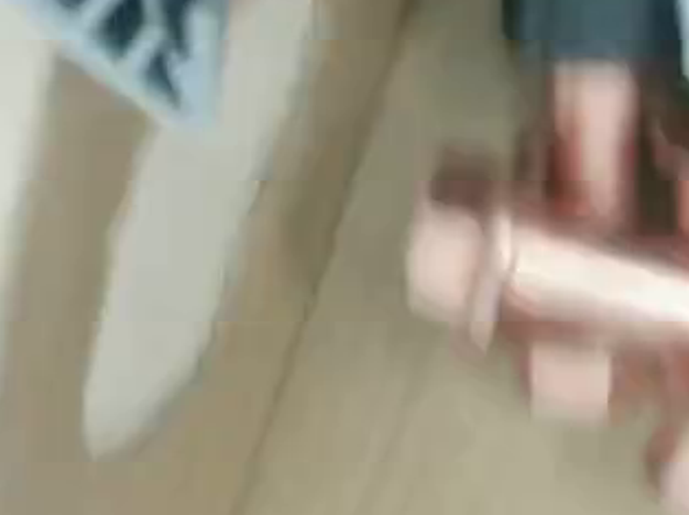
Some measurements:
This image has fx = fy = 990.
the spot at pixel [333, 366] distance from lens: 17 cm
distance the spot at pixel [423, 18] to the spot at pixel [335, 276]: 5 cm
the spot at pixel [271, 507] distance to camera: 18 cm
measured depth of the spot at pixel [296, 408]: 17 cm
nearest to cam (the spot at pixel [364, 214]|the spot at pixel [168, 100]): the spot at pixel [168, 100]
depth of the spot at pixel [335, 276]: 17 cm
3D dist the spot at pixel [364, 214] to the spot at pixel [333, 366]: 3 cm
the spot at pixel [423, 18] depth from viewpoint: 16 cm
